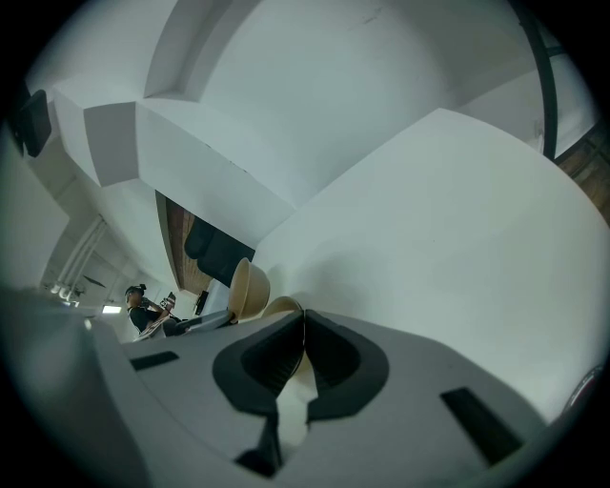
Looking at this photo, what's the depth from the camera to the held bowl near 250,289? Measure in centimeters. 22.4 centimeters.
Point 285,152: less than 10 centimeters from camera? No.
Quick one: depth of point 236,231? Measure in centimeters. 65.2 centimeters.
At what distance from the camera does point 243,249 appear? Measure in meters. 0.875 meters.
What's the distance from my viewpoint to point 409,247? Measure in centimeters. 14.6 centimeters.
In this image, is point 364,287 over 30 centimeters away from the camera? No.
